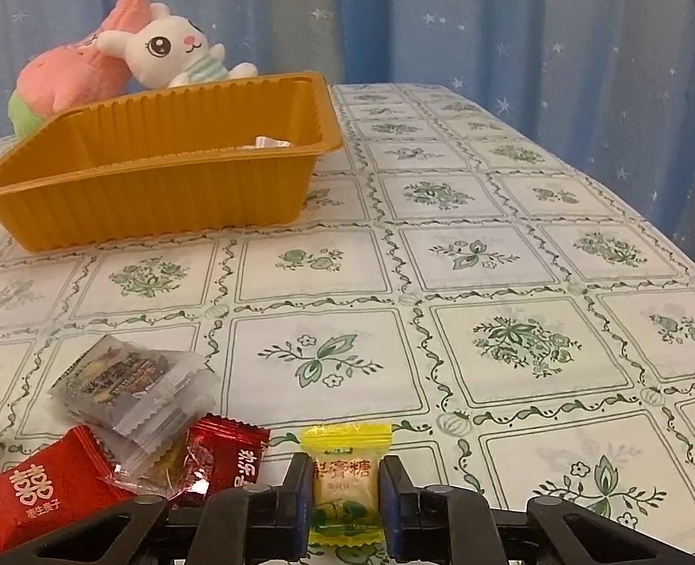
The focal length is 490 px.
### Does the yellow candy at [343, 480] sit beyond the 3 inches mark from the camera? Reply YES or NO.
YES

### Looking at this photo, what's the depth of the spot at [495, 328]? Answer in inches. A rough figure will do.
Roughly 9 inches

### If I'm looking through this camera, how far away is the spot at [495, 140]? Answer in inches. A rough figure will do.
Roughly 19 inches

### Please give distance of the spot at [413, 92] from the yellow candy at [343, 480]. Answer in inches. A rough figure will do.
Roughly 27 inches

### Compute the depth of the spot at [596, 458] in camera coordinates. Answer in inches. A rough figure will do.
Roughly 7 inches

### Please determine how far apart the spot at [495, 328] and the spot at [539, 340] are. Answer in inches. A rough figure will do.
Roughly 1 inch

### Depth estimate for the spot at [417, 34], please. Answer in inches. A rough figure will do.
Roughly 30 inches

